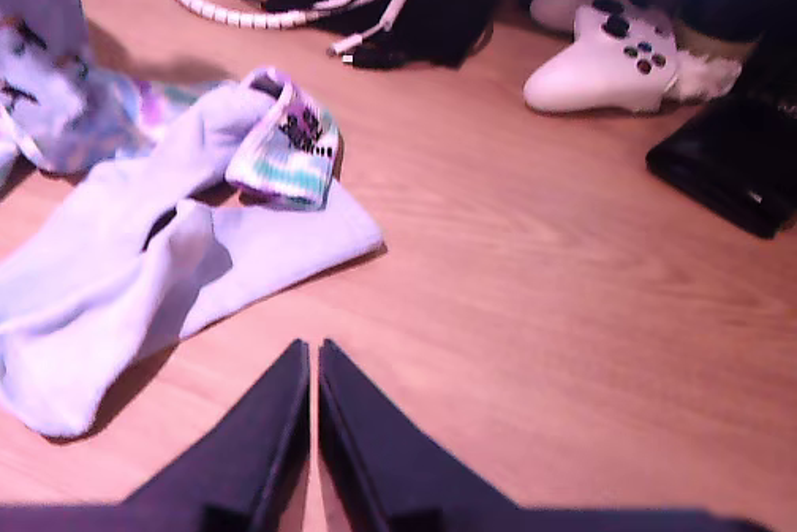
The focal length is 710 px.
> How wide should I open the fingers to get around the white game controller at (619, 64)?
8.9 cm
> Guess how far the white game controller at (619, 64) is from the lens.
51.3 cm
